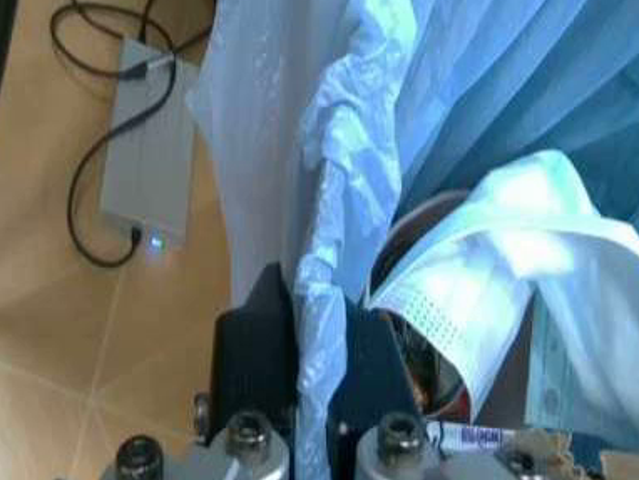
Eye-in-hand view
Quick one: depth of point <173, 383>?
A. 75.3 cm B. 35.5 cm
A. 75.3 cm
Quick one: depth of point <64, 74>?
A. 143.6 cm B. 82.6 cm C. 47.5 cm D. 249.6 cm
B. 82.6 cm
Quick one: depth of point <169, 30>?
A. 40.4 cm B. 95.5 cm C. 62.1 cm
B. 95.5 cm
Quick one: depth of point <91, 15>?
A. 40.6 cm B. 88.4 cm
B. 88.4 cm
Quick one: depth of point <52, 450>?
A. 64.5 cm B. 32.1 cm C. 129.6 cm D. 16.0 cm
A. 64.5 cm
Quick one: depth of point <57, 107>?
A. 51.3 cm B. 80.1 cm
B. 80.1 cm
